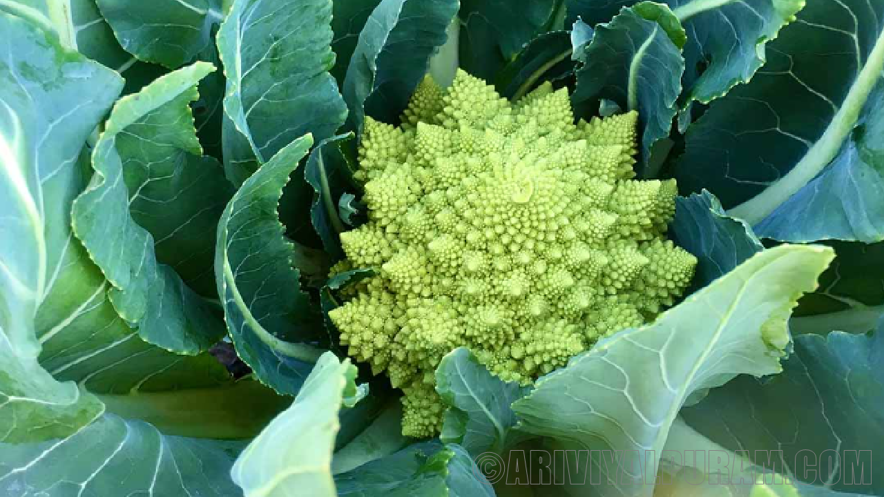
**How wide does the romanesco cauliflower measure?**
about 15.7 cm

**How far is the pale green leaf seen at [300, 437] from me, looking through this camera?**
about 41.4 cm

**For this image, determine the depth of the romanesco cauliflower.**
about 56.2 cm

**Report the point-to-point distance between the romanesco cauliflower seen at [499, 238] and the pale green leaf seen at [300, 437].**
about 18.3 cm

